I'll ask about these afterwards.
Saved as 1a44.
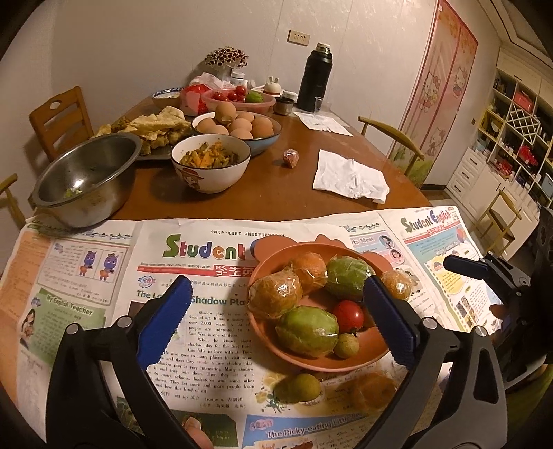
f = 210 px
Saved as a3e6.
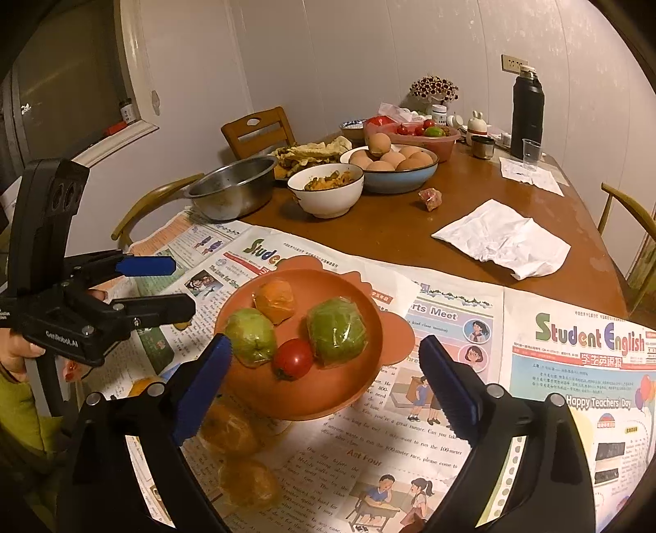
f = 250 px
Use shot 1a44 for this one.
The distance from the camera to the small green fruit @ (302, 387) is 0.122m.
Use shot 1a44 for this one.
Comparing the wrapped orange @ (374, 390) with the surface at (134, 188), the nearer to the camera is the wrapped orange @ (374, 390).
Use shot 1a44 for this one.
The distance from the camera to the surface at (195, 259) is 0.209m.
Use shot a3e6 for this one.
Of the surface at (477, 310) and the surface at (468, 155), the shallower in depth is the surface at (477, 310).
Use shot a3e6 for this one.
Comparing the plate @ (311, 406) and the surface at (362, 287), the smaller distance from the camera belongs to the plate @ (311, 406).
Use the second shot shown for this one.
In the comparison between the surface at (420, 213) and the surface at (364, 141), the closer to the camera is the surface at (420, 213).
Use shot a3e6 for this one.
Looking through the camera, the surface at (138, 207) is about 0.821m away.
